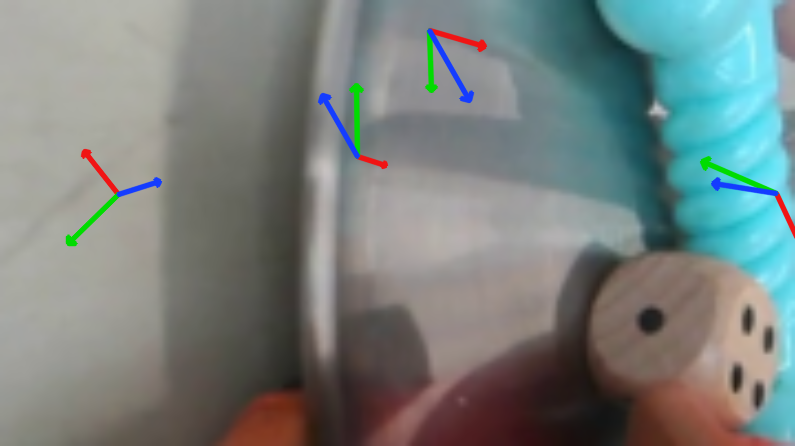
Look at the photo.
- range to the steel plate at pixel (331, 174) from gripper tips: 4cm
